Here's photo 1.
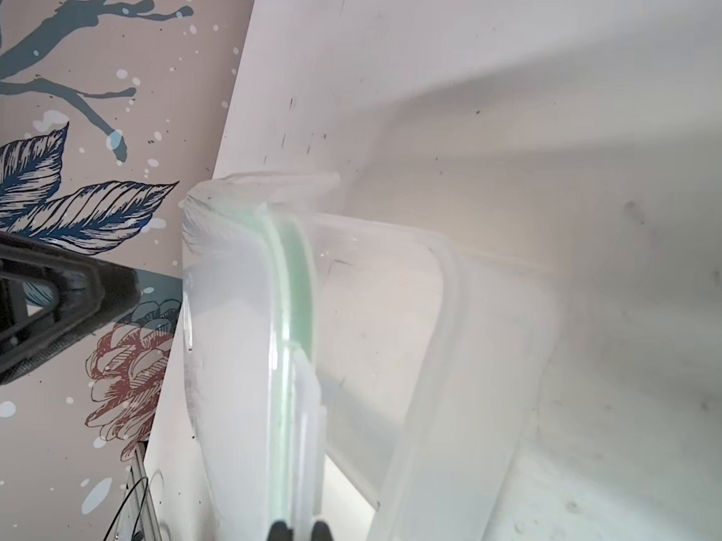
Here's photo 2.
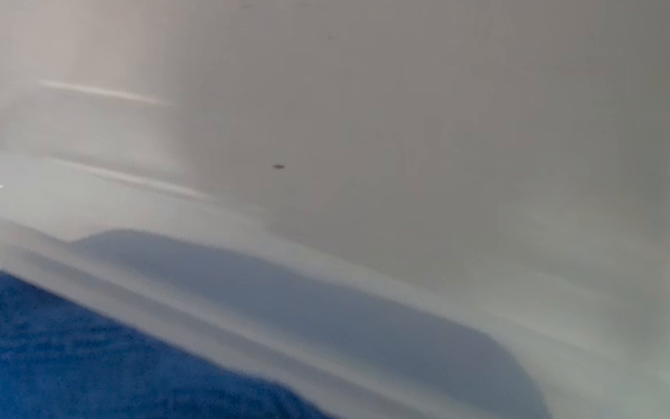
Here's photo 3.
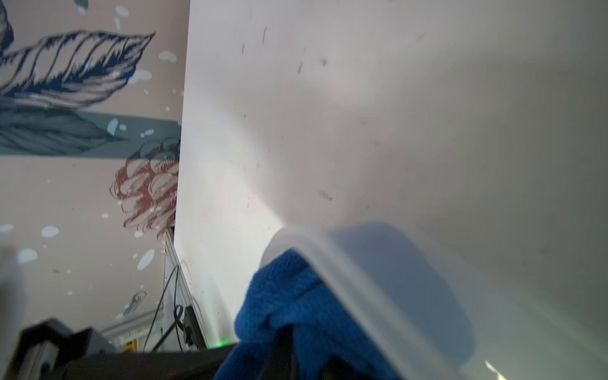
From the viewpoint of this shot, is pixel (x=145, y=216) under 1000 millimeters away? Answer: yes
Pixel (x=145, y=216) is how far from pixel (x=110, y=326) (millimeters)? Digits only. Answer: 360
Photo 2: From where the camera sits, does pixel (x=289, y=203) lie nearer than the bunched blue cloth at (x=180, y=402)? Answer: no
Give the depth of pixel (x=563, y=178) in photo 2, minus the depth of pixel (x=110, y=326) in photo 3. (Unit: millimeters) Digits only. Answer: -458
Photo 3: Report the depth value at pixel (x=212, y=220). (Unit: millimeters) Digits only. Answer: 334
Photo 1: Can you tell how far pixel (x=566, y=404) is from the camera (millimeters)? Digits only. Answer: 164
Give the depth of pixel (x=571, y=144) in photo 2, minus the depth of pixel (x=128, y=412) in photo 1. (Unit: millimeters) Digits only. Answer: -489
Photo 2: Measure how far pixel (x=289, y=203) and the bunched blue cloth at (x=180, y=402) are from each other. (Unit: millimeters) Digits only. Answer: 86
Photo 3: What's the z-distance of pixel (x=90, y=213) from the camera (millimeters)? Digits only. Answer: 452
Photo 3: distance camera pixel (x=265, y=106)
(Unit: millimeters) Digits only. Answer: 211
